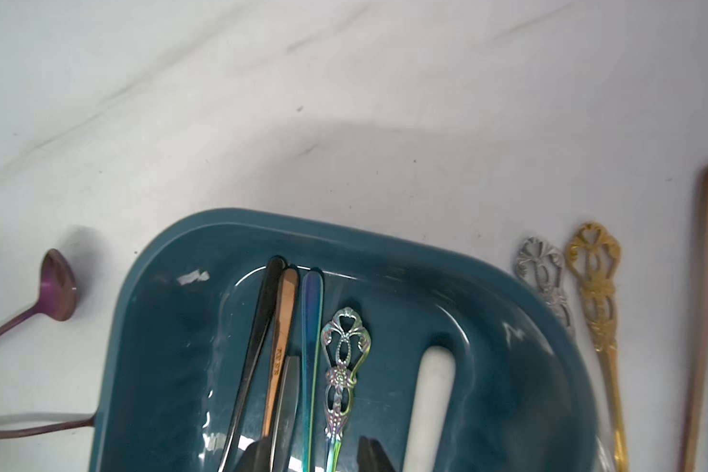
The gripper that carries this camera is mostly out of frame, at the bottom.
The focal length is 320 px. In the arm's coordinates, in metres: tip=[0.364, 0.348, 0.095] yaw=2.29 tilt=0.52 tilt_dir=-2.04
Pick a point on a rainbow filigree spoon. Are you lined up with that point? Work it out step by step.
Rainbow filigree spoon: at (342, 365)
Spot straight below the gripper: (344, 383)
Error right in the picture ≈ -0.001 m
Error up in the picture ≈ 0.008 m
Picture right, in the arm's axes = (cos(yaw), sin(yaw)) = (cos(2.29), sin(2.29)) = (-0.659, 0.752)
Picture up, in the arm's axes = (-sin(yaw), cos(yaw)) = (-0.752, -0.659)
Move = error right · picture right + error up · picture up = -0.001 · (-0.659, 0.752) + 0.008 · (-0.752, -0.659) = (-0.005, -0.006) m
Target = tip + move = (0.364, 0.348) + (-0.005, -0.006) = (0.359, 0.342) m
Distance to move = √((-0.005)² + (-0.006)²) = 0.008 m
Lined up (within 0.02 m)? 0.008 < 0.02, so yes
